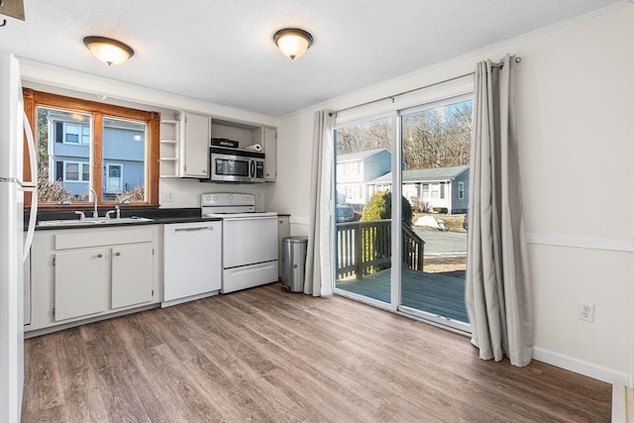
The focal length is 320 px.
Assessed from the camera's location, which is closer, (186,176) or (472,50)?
(472,50)

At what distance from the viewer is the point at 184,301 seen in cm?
351

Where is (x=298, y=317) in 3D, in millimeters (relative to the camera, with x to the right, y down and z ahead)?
(-178, 1031, 3086)

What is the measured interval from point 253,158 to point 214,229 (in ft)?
3.88

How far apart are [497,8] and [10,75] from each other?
8.38 feet

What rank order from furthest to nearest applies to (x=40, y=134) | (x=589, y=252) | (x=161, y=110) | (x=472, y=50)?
(x=161, y=110) > (x=40, y=134) > (x=472, y=50) > (x=589, y=252)

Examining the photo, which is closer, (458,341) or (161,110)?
(458,341)

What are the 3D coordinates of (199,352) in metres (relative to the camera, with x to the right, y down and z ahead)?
(-0.88, 1.05, 2.37)

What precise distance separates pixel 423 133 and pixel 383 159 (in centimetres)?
50

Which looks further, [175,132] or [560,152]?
[175,132]

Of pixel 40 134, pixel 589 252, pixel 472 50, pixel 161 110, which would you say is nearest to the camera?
pixel 589 252

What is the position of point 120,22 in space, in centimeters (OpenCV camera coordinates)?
(-135, -130, 218)

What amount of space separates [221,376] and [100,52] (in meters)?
2.55

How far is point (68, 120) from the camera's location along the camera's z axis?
3.27 m

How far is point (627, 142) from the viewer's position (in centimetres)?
192

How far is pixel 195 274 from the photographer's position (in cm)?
355

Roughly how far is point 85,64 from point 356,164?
9.17ft

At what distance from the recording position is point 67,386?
1.92m

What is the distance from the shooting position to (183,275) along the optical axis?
136 inches

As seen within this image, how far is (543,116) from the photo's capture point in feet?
7.30

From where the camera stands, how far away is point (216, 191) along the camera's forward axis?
172 inches

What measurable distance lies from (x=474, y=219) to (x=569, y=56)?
1.24 metres

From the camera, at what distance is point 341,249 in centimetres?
390
